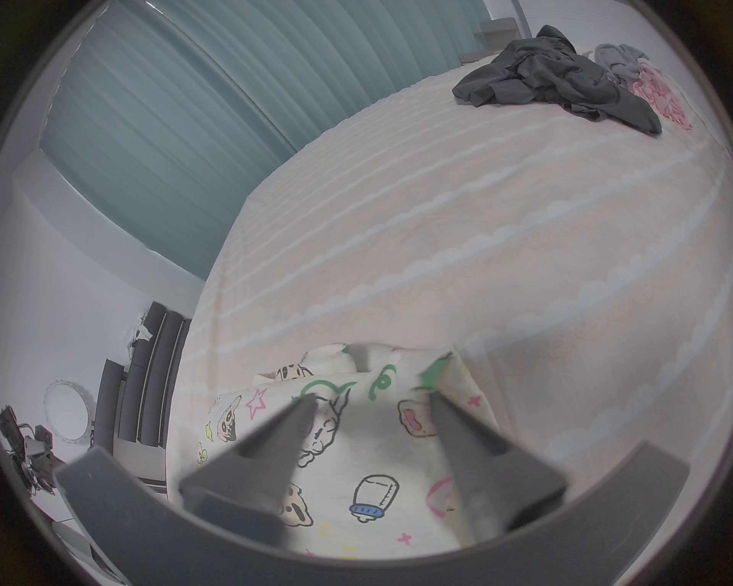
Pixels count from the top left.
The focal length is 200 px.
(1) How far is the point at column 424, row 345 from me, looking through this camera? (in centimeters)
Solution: Close to 13.5 cm.
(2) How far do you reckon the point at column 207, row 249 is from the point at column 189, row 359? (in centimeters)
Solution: roughly 172.9 cm
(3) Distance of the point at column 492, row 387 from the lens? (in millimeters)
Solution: About 100 mm from the camera.
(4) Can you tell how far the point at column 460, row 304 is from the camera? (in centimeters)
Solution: Depth: 13.5 cm.
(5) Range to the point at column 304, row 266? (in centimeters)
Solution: Around 26.3 cm.
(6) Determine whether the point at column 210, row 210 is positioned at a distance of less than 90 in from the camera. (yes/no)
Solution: Yes
